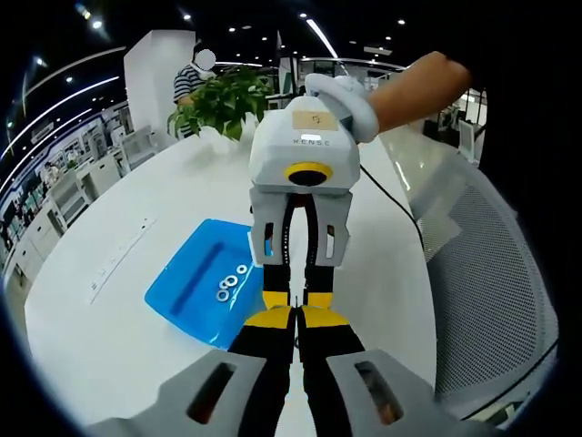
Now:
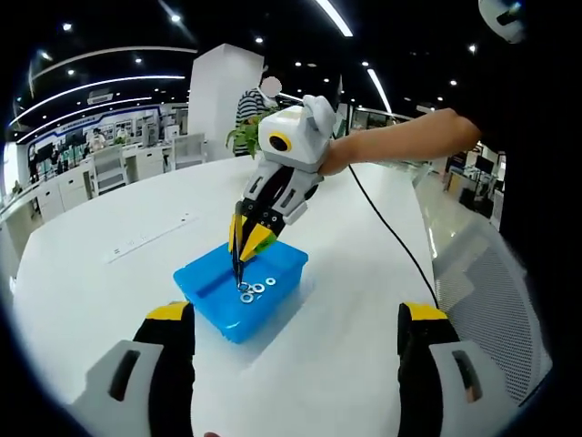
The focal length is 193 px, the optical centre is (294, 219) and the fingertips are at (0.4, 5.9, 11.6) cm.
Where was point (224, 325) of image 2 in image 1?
[208, 338]
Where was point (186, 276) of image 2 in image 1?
[158, 292]
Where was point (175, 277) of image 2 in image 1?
[147, 299]
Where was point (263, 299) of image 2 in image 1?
[241, 293]
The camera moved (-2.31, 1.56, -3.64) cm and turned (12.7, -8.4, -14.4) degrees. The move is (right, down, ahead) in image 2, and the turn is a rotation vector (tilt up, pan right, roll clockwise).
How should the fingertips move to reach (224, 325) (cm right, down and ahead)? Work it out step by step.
Same point in image 1: (208, 338)
Lens distortion: too large to triangulate
Depth ≈ 16.4 cm
Right of the camera ≈ -7.2 cm
Down from the camera ≈ 10.8 cm
From the fingertips = (right, down, depth) - fingertips = (-7.2, 10.8, 16.4) - (0.4, 5.9, 11.6) = (-7.6, 4.9, 4.8) cm
If I closed now, would that point be between the fingertips? no
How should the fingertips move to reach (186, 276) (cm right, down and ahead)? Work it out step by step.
Same point in image 1: (158, 292)
Lens distortion: significant, but it mostly cancels in the depth
Corrected for the turn = (158, 292) rotated by (-12.7, 8.4, 14.4) degrees = (168, 301)
Shift in y = 301 - 276 = 25 px
Pixels from centre = 301 - 219 = 82 px
Depth = (focal length × move down - pixels from centre × move ahead) / shift = (193 × 1.56 - 82 × (-3.64)) / 25 = (301.08 - (-298.48)) / 25 = 599.56 / 25 = 24.0 cm
Right of the camera ≈ -15.8 cm
Down from the camera ≈ 8.3 cm
From the fingertips = (right, down, depth) - fingertips = (-15.8, 8.3, 24.0) - (0.4, 5.9, 11.6) = (-16.2, 2.4, 12.4) cm
If I closed now, would that point be between the fingertips? no
